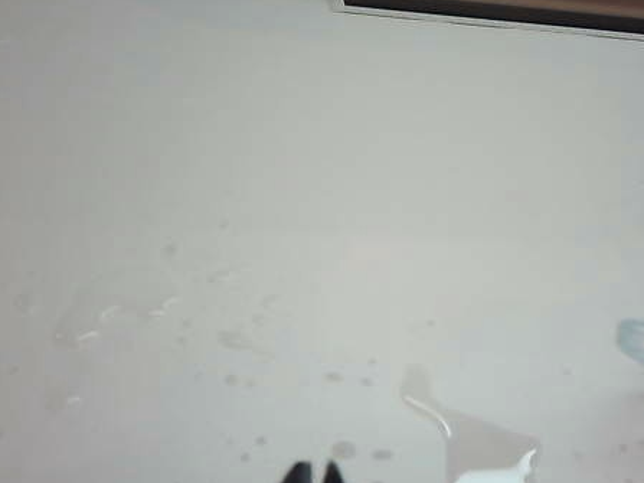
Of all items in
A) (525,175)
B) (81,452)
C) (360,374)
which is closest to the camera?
(81,452)

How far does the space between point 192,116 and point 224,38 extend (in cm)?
12.8

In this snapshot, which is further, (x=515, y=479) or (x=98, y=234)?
(x=98, y=234)

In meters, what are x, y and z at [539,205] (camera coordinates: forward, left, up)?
(0.380, -0.129, 0.021)

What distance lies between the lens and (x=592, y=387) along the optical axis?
0.275 metres

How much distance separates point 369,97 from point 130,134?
168 millimetres

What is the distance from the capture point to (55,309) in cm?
28.7

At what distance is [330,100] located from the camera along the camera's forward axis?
459mm

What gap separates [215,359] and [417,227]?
13.6 centimetres

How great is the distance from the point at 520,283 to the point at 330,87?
0.224 metres

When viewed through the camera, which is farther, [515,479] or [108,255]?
[108,255]

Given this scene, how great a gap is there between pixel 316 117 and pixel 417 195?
0.103 metres

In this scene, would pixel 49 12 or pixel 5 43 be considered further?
pixel 49 12

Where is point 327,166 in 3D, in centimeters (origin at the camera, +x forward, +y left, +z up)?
(39.1, -0.3, 4.5)

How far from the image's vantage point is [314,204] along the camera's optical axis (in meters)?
0.361

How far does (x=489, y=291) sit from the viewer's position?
0.317 m

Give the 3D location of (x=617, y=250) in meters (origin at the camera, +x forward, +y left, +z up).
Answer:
(0.352, -0.164, -0.005)

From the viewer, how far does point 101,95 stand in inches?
16.99

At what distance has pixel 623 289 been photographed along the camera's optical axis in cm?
32.7

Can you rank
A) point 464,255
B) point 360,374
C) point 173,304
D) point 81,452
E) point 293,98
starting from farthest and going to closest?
point 293,98 → point 464,255 → point 173,304 → point 360,374 → point 81,452

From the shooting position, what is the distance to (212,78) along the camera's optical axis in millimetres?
465

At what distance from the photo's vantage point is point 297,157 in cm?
39.7

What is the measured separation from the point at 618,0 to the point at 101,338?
2.183ft
